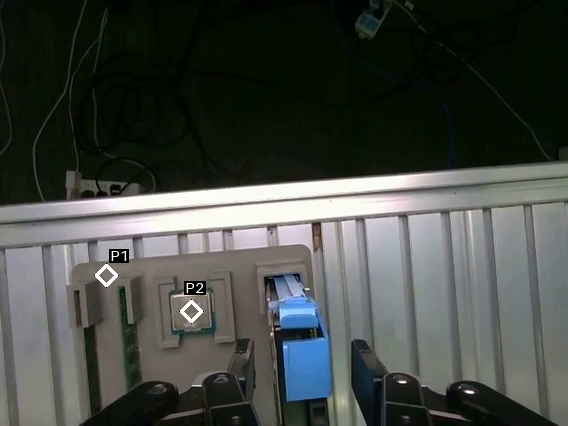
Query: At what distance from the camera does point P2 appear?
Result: 28.9 cm
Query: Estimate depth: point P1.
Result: 29.8 cm
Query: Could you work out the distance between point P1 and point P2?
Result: 8.1 cm
